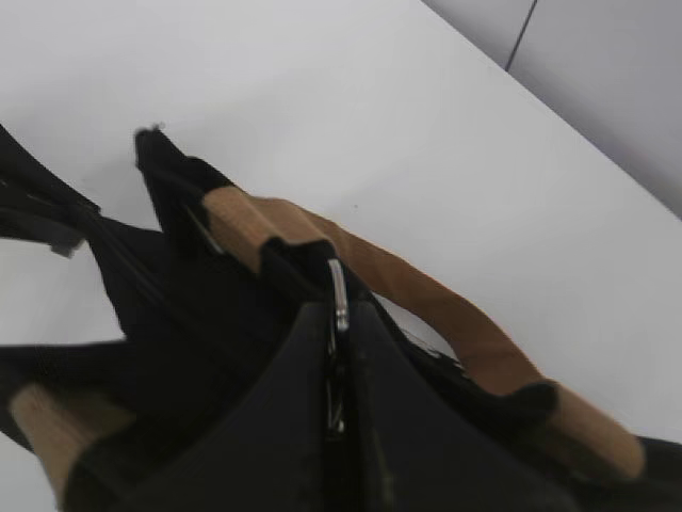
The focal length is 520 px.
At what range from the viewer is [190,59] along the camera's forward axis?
0.442 m

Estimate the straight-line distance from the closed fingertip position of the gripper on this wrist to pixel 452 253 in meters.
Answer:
0.256

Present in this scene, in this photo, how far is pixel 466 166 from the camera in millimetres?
396

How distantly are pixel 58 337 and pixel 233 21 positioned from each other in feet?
0.963

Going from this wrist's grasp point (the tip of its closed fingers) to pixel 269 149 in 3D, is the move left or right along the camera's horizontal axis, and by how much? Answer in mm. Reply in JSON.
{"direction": "left", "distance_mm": 56}

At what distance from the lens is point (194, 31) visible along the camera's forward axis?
0.455 meters

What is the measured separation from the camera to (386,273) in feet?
1.155

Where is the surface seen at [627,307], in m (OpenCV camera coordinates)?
(0.188, 0.047, 0.348)

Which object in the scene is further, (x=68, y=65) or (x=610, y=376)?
(x=68, y=65)

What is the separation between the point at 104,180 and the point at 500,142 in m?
0.300

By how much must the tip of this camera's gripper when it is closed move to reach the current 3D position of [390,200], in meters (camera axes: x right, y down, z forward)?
(0.036, -0.052, 0.262)

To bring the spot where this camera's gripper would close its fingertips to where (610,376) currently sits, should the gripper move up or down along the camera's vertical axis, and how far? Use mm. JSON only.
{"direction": "down", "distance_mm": 61}

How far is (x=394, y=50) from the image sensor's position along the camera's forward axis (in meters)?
0.448

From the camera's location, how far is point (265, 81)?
1.418 feet

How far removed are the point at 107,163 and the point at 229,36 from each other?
153mm

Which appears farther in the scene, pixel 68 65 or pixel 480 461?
pixel 68 65

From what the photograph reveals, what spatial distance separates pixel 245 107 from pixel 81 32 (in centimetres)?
16.6

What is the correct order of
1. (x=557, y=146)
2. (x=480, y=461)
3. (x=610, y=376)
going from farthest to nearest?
(x=557, y=146) → (x=610, y=376) → (x=480, y=461)

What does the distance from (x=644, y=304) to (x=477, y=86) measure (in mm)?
206

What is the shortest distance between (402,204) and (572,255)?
0.123 m

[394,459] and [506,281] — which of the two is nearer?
[394,459]

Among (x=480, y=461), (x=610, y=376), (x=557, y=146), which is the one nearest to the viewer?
(x=480, y=461)

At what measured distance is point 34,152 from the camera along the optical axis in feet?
1.313

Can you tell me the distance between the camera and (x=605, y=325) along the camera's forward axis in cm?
34.3

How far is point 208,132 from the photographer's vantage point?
410mm

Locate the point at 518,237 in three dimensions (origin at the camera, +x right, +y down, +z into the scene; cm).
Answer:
(12.4, 0.1, 37.0)

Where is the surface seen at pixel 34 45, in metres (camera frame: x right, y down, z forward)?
(-0.262, -0.162, 0.447)
